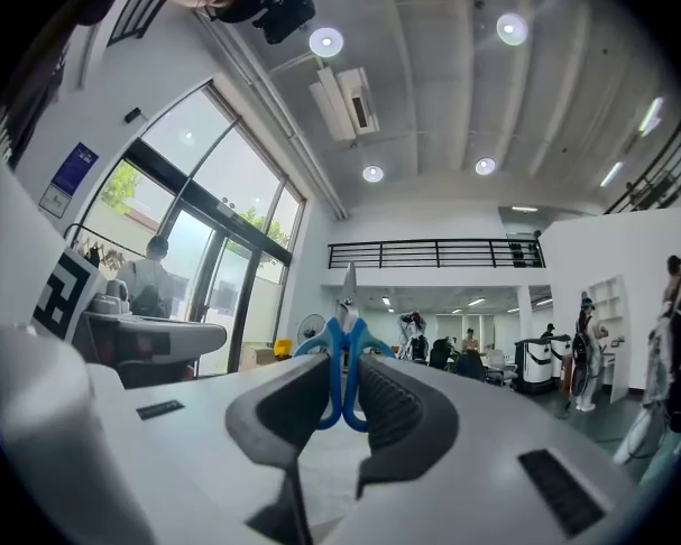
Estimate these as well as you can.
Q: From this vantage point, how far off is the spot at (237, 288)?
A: 2.500 meters.
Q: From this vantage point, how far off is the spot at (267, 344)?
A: 3.060 meters.
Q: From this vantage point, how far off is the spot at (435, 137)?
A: 3.251 meters.
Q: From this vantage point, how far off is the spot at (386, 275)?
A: 3.903 meters.
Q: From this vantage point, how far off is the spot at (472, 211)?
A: 3.722 meters.
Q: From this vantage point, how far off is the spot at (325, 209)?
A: 4.885 meters.
